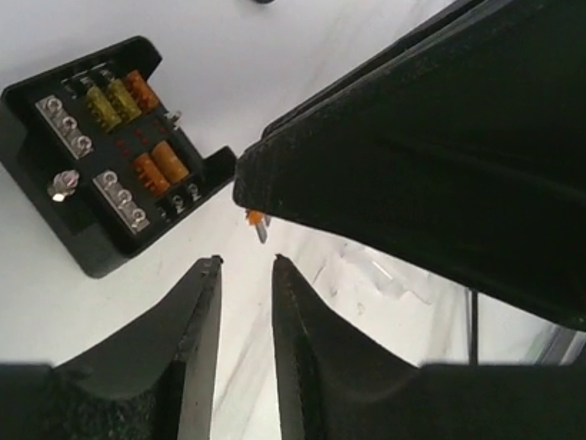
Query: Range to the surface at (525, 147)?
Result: about 110 millimeters
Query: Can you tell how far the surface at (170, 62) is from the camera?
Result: about 320 millimeters
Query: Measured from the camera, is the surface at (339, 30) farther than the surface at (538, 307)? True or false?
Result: true
